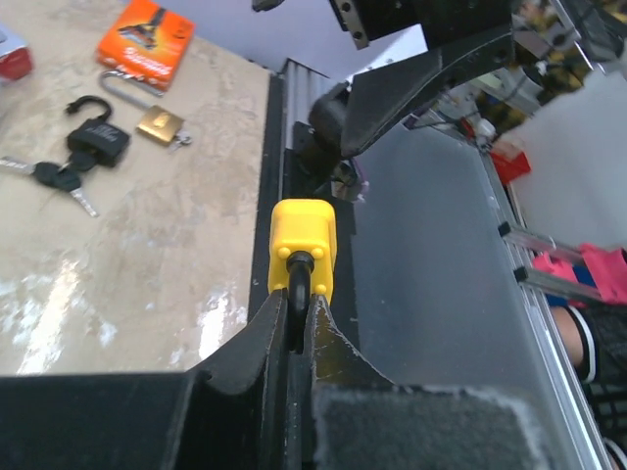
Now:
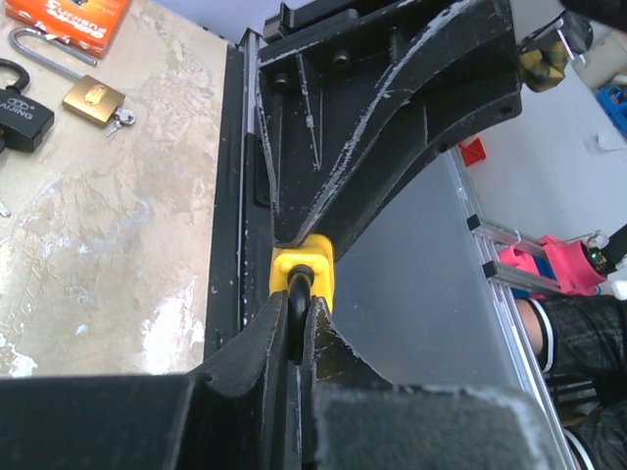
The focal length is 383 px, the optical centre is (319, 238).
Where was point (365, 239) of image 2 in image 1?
[394, 242]
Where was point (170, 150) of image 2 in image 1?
[220, 164]
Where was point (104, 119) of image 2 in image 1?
[168, 140]
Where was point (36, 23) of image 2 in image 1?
[118, 67]
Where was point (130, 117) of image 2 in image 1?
[188, 137]
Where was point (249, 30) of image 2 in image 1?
[288, 60]
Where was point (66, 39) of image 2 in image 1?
[140, 77]
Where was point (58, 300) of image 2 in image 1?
[132, 282]
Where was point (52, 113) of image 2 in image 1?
[129, 135]
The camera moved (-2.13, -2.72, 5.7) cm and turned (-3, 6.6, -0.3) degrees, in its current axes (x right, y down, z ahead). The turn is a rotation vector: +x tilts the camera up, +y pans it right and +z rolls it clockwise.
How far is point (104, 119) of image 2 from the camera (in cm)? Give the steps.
Match in image 1: (168, 140)
Lens distortion: small
With the camera's turn undone = (168, 140) rotated by (3, -6.6, 0.3) degrees = (112, 111)
Shift in x = 112 - 104 = 8 px, too small to triangulate
Depth ≈ 42.1 cm
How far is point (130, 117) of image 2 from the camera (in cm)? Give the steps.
Match in image 1: (188, 137)
Lens distortion: small
With the camera's turn undone = (188, 137) rotated by (3, -6.6, 0.3) degrees = (134, 109)
Shift in y = 109 - 117 = -8 px, too small to triangulate
Depth ≈ 45.2 cm
